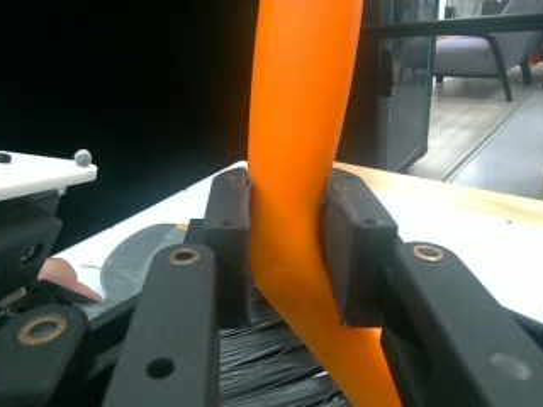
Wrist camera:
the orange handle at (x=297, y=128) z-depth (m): 0.086
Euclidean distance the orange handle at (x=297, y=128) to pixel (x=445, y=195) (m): 0.453
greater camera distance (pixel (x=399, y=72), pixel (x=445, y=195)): pixel (x=399, y=72)
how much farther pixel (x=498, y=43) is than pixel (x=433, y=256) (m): 2.701
